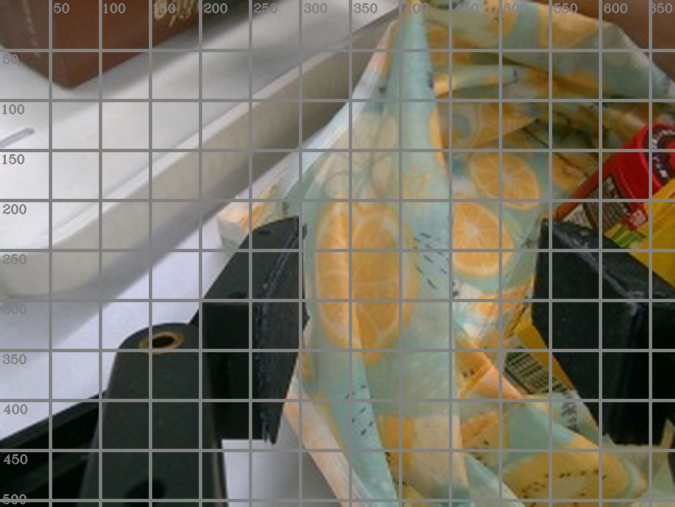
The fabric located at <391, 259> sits 136 mm from the camera.
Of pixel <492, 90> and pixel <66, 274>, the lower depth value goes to pixel <66, 274>.
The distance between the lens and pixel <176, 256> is 202 mm.
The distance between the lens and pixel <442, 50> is 210 mm.
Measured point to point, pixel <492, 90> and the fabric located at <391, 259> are 159 mm apart.
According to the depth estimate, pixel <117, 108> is 232 mm from the camera.
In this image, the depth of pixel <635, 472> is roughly 161 mm.
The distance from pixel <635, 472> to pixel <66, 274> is 207 mm.
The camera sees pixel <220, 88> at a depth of 256 mm.
